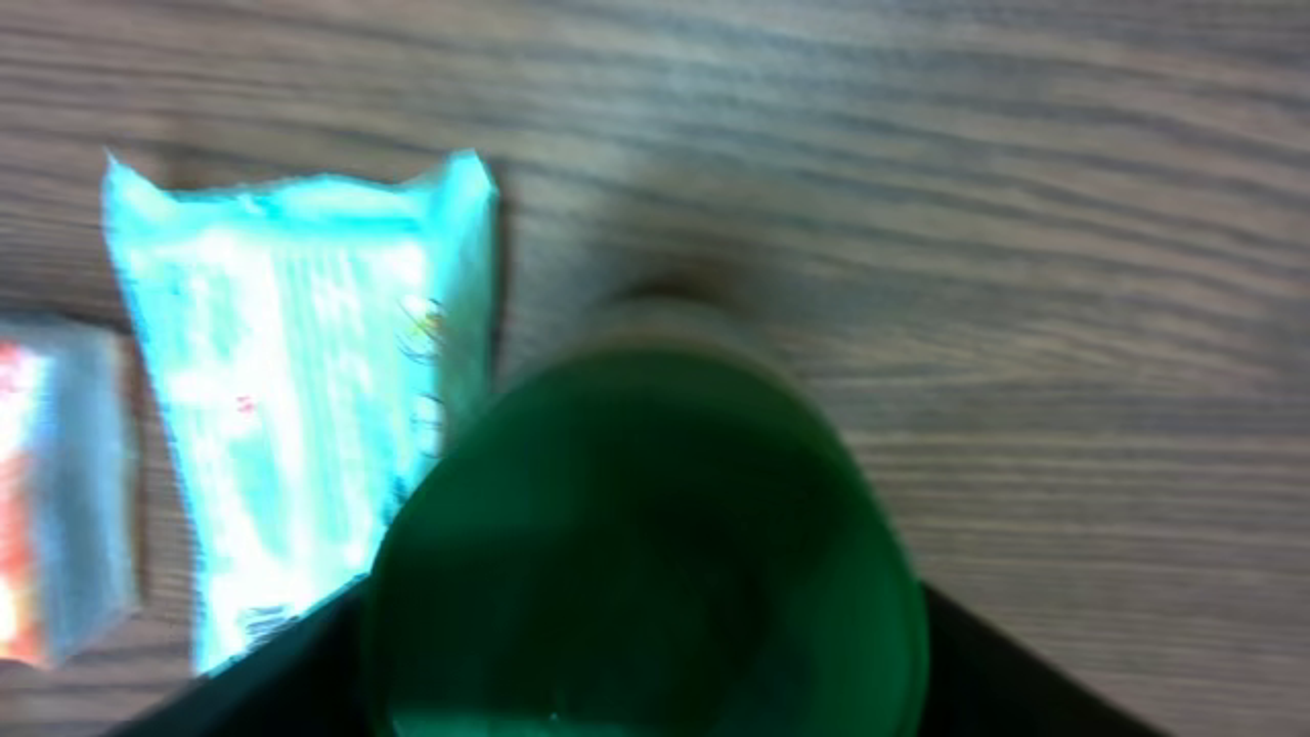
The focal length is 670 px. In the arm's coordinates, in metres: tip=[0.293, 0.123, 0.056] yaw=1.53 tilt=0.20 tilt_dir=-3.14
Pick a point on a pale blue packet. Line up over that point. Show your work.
Pale blue packet: pixel (312, 283)
Spot straight below the gripper: (647, 609)
Gap right in the image ≈ -0.066 m
Gap up in the image ≈ 0.041 m
Image right, in the arm's axes = (cos(yaw), sin(yaw)) = (cos(1.53), sin(1.53)) = (0.041, 0.999)
Image up, in the arm's axes = (-sin(yaw), cos(yaw)) = (-0.999, 0.041)
Move = gap right × image right + gap up × image up = -0.066 × (0.041, 0.999) + 0.041 × (-0.999, 0.041) = (-0.044, -0.064) m
New position = tip + move = (0.293, 0.123) + (-0.044, -0.064) = (0.249, 0.059) m
Length of the move = √((-0.044)² + (-0.064)²) = 0.078 m
Lined up before moving (within 0.02 m)? 0.078 ≥ 0.02, so no
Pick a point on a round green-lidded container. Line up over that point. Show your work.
Round green-lidded container: pixel (643, 582)
Spot straight below the gripper: (647, 609)
Gap right in the image ≈ 0.000 m
Gap up in the image ≈ 0.014 m
Image right, in the arm's axes = (cos(yaw), sin(yaw)) = (cos(1.53), sin(1.53)) = (0.041, 0.999)
Image up, in the arm's axes = (-sin(yaw), cos(yaw)) = (-0.999, 0.041)
Move = gap right × image right + gap up × image up = 0.000 × (0.041, 0.999) + 0.014 × (-0.999, 0.041) = (-0.014, 0.001) m
New position = tip + move = (0.293, 0.123) + (-0.014, 0.001) = (0.279, 0.124) m
Length of the move = √((-0.014)² + 0.001²) = 0.014 m
Lined up before moving (within 0.02 m)? 0.014 < 0.02, so yes
